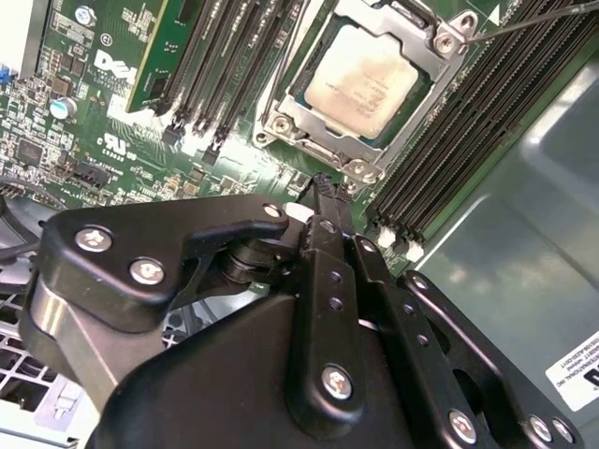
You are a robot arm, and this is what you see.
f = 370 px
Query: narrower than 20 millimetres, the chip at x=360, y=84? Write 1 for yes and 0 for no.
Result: 0
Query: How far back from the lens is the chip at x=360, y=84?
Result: Approximately 172 millimetres.
